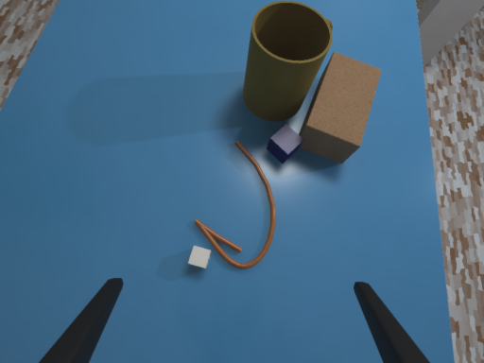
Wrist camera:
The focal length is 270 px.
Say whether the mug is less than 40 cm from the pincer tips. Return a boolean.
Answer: True
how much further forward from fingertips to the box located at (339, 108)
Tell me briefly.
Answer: Roughly 24.1 cm.
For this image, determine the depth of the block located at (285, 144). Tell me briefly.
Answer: About 33.0 cm from the camera.
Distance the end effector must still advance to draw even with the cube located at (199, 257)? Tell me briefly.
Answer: Approximately 13.0 cm.
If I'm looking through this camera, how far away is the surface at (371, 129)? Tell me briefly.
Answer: 38.4 cm.
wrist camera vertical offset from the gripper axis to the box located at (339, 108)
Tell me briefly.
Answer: The box located at (339, 108) is 3.3 cm up.
